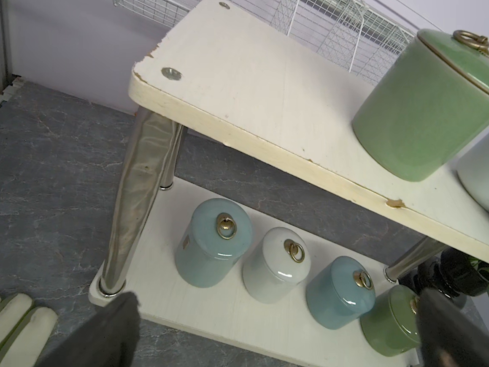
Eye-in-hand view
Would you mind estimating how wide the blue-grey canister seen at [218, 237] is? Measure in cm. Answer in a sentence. From the image, the width of the blue-grey canister seen at [218, 237] is estimated at 7.1 cm.
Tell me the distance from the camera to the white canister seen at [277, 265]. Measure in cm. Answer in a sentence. The camera depth at the white canister seen at [277, 265] is 36.5 cm.
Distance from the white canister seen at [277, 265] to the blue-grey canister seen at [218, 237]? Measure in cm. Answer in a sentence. The real-world distance between the blue-grey canister seen at [218, 237] and the white canister seen at [277, 265] is approximately 8.6 cm.
